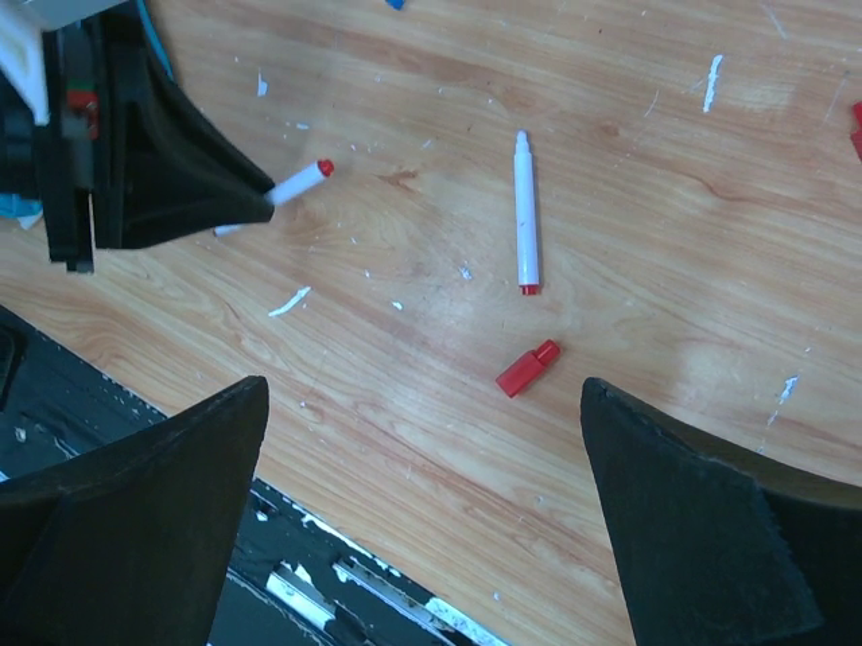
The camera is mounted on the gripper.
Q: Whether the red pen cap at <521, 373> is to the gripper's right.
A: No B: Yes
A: B: Yes
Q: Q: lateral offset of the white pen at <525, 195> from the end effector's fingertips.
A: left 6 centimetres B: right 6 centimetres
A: B: right 6 centimetres
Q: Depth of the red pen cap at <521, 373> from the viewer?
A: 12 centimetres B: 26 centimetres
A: B: 26 centimetres
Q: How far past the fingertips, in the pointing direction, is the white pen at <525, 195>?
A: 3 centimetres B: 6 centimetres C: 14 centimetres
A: C: 14 centimetres
